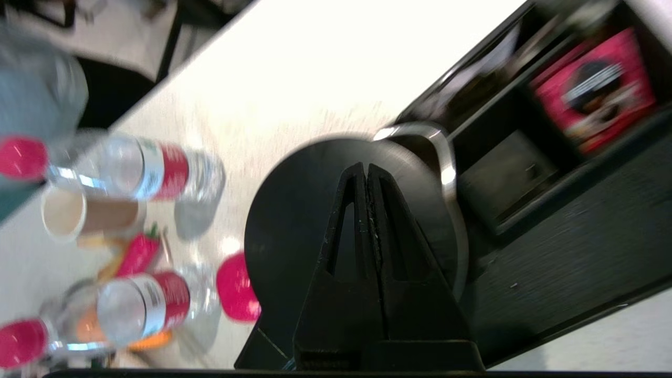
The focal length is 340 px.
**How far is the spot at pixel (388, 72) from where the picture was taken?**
0.380 metres.

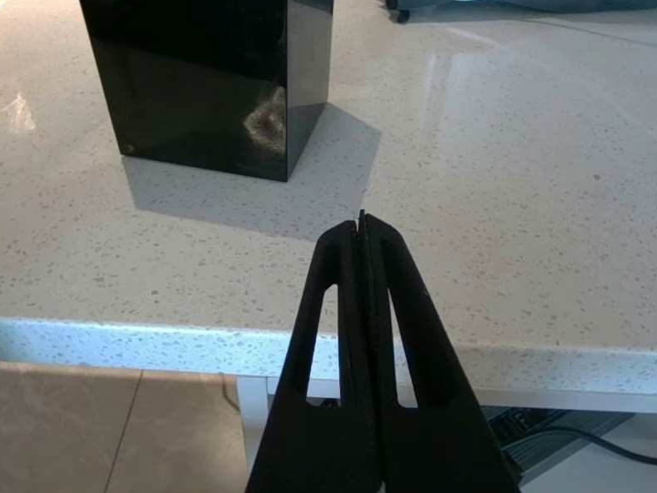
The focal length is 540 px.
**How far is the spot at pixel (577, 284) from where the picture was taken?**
0.292 metres.

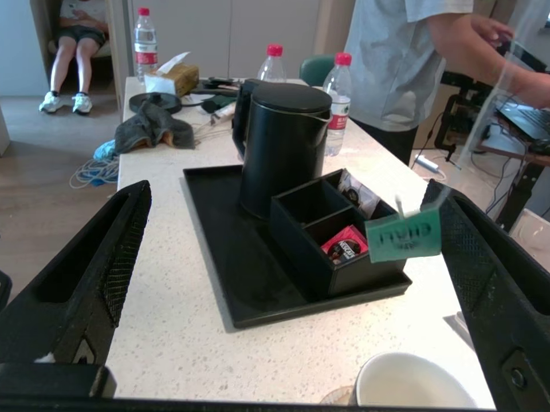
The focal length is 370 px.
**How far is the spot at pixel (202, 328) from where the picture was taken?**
0.424 metres.

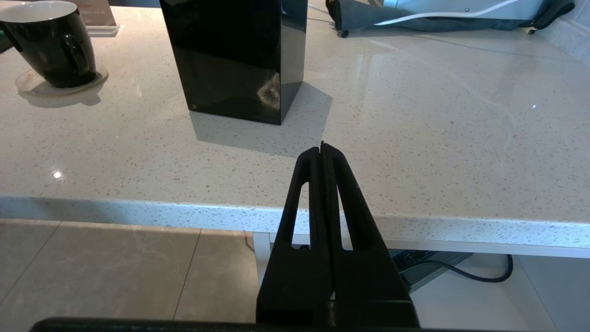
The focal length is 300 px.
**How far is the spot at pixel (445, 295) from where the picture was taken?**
1.034 metres.

